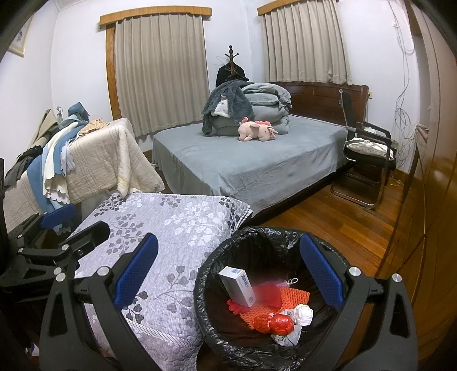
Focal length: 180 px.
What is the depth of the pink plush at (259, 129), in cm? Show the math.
Actual size ≈ 27.7 cm
Opposite edges: (238, 129), (273, 129)
Apparent size = 273 - 238 = 35 px
Distance from the camera = focal length × actual size / apparent size = 180 × 27.7 / 35 = 142.5 cm
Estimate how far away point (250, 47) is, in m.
2.578
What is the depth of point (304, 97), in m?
2.182
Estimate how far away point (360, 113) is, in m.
1.548
